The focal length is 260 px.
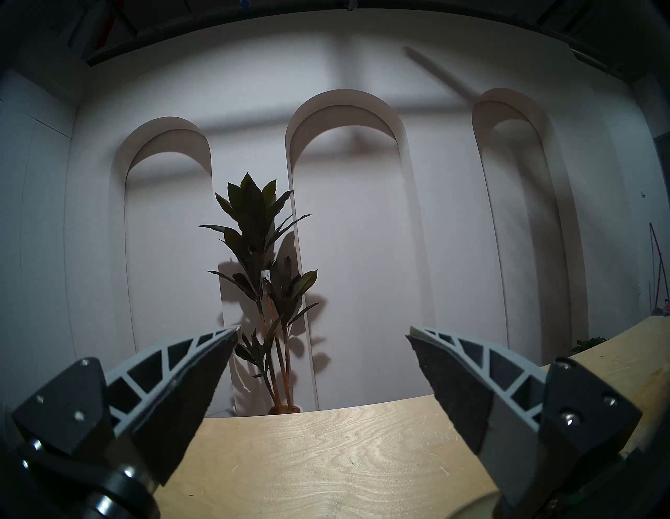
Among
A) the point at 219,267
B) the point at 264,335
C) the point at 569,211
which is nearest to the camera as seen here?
the point at 264,335

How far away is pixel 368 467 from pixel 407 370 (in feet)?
5.20

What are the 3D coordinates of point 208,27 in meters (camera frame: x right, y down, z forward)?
(-0.950, -1.802, 1.632)

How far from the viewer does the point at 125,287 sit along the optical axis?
1.66 metres

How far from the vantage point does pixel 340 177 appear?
1.78 metres

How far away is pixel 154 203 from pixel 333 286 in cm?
142.9

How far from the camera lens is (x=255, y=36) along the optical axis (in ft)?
5.36

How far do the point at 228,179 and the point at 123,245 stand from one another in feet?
3.17

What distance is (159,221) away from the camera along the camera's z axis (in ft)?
5.65

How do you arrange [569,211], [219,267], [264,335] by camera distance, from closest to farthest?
[264,335], [219,267], [569,211]

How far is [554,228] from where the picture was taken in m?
1.79

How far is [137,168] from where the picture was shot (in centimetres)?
174.2

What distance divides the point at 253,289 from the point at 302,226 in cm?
58.2

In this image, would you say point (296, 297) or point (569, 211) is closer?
point (296, 297)

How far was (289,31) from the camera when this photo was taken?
164.4 centimetres

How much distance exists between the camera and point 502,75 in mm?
1674

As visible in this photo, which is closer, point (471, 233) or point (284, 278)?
point (284, 278)

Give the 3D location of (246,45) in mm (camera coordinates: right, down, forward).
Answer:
(-612, -1551, 1628)

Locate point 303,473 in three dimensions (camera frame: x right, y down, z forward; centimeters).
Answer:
(-3.2, 26.9, 28.2)

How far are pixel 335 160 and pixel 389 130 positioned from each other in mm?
468

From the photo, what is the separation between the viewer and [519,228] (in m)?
1.79

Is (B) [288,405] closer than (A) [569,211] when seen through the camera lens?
Yes

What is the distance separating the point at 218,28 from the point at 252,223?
5.586ft
